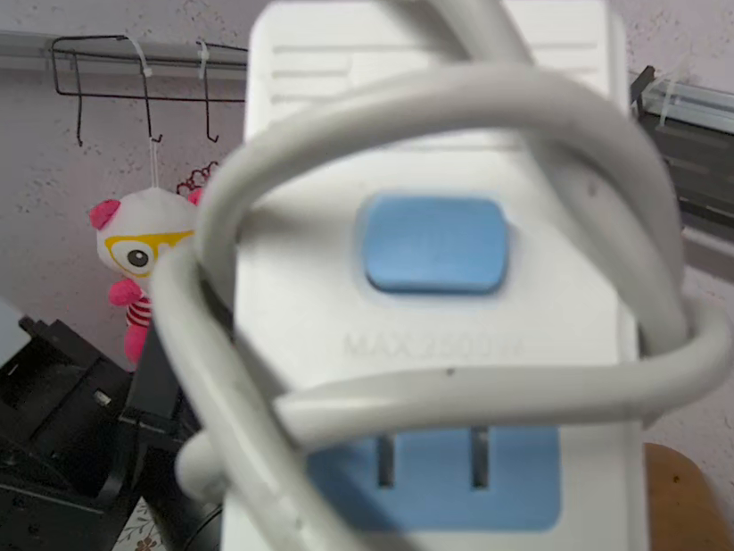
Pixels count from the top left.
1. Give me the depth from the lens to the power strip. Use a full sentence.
The camera sees the power strip at a depth of 80 mm.
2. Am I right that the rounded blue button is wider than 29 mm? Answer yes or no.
no
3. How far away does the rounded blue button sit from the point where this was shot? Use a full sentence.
The distance between the lens and the rounded blue button is 81 mm.
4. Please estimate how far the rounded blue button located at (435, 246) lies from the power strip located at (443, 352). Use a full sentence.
The direct distance between the rounded blue button and the power strip works out to 13 mm.
